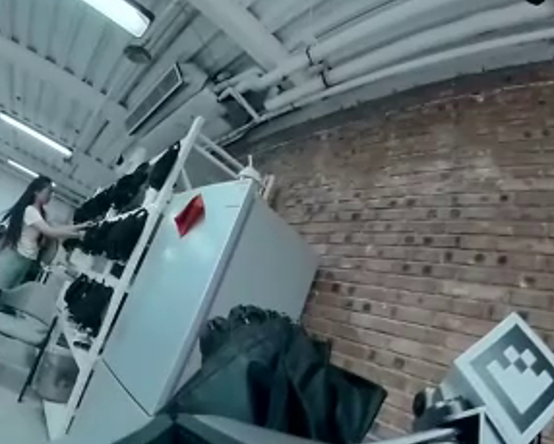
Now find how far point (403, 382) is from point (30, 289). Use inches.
94.1 inches

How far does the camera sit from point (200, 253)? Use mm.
993 millimetres

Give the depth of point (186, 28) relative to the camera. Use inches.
80.6 inches

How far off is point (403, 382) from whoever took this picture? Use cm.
95.5 centimetres

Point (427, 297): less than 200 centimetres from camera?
Yep

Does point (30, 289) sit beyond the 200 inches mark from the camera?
Nope

